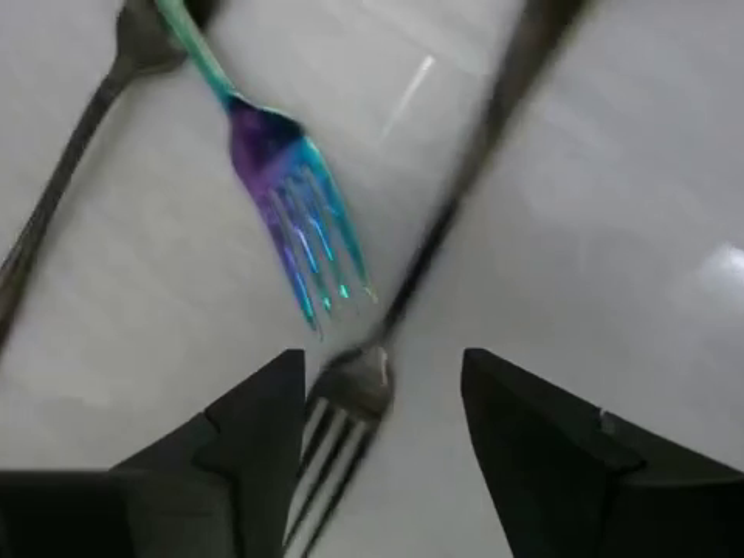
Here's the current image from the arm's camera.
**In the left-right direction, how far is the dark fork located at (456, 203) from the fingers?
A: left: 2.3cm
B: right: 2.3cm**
B

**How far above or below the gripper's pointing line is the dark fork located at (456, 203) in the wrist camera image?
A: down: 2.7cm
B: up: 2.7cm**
B

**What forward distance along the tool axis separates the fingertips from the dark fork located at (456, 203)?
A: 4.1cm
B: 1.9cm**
A

